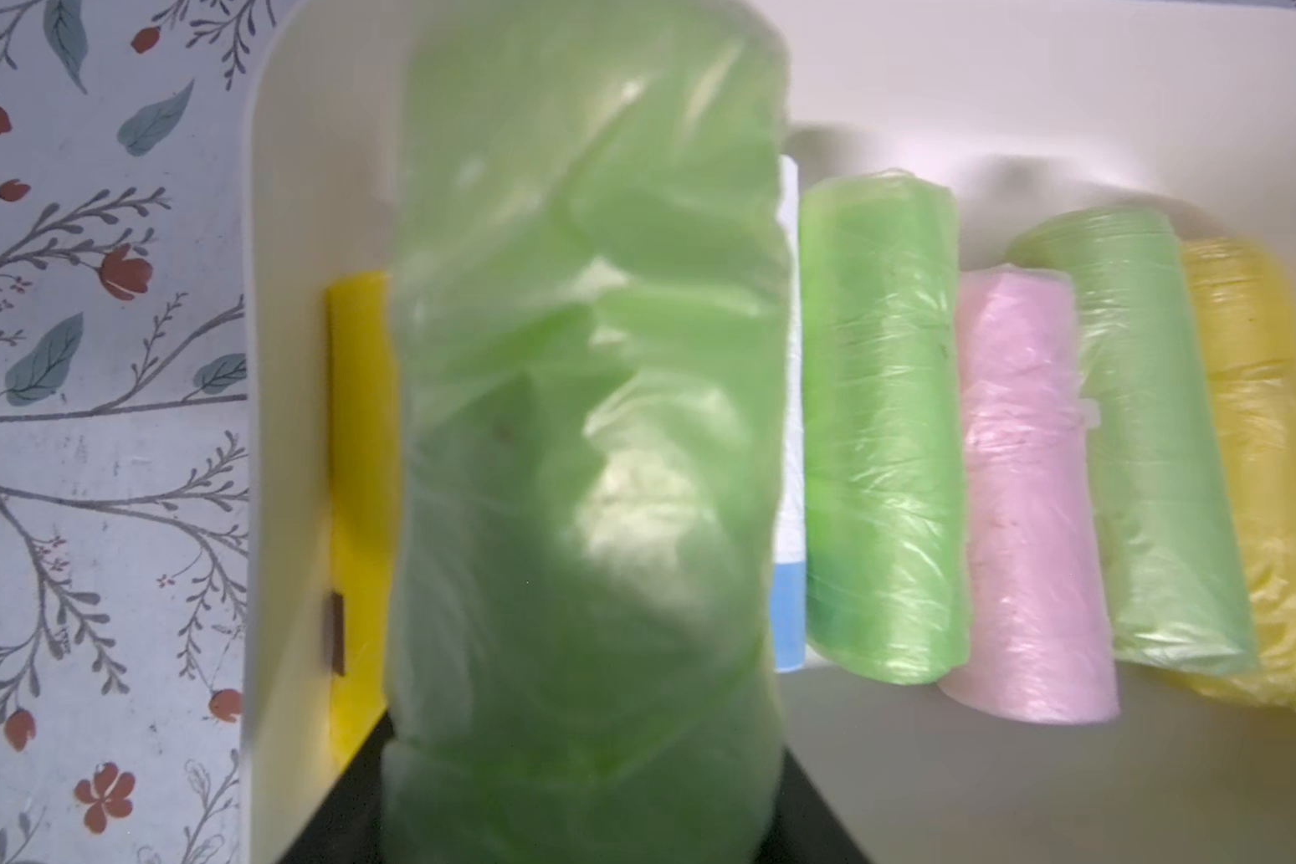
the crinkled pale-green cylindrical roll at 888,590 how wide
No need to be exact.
4 centimeters
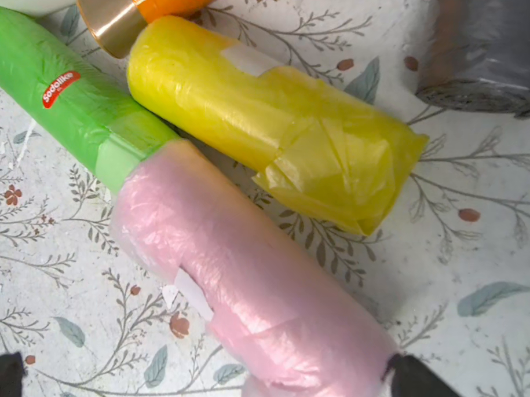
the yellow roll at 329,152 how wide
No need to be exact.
5 centimeters
